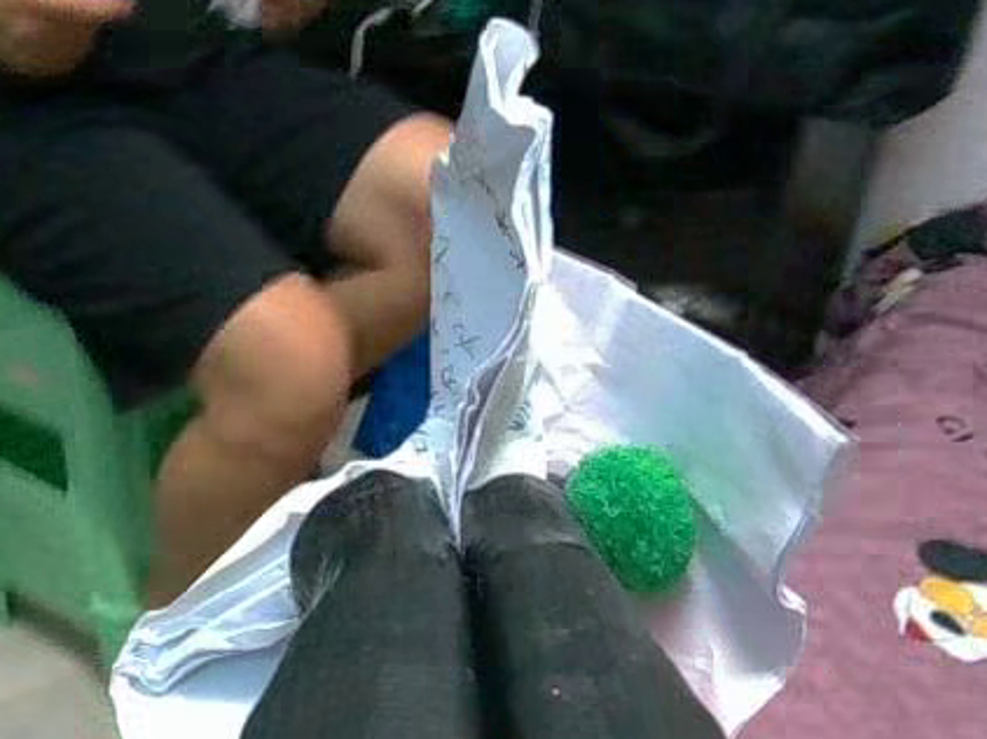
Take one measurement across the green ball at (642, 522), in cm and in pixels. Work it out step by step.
Real span ≈ 1.8 cm
Endpoints: (603, 450), (676, 583)
Span in the image = sqrt((676 - 603)^2 + (583 - 450)^2) = 152 px
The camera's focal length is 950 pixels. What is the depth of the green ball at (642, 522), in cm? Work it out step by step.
Depth = focal length * real span / span in the image = 950 * 1.8 / 152 = 11.2 cm
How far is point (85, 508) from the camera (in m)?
1.037
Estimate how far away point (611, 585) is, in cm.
7.4
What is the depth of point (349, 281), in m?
0.876
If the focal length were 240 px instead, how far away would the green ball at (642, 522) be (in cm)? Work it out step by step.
Depth = focal length * real span / span in the image = 240 * 1.8 / 152 = 2.8 cm
